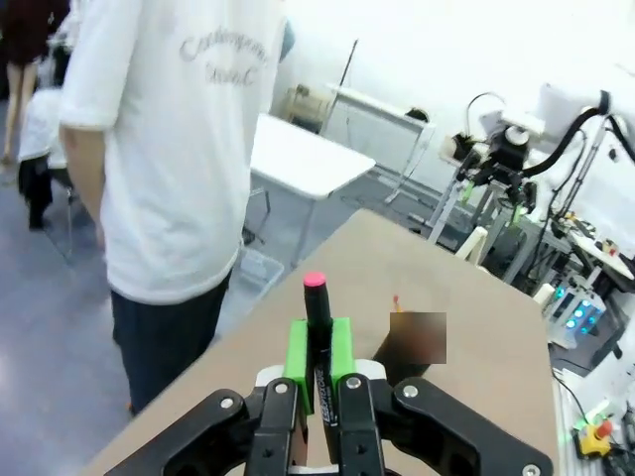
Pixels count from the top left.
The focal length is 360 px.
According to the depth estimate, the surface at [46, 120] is 5ft from the camera.
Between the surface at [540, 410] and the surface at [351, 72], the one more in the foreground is the surface at [540, 410].
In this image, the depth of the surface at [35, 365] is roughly 4ft.
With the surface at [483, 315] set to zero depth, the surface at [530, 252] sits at 5ft.
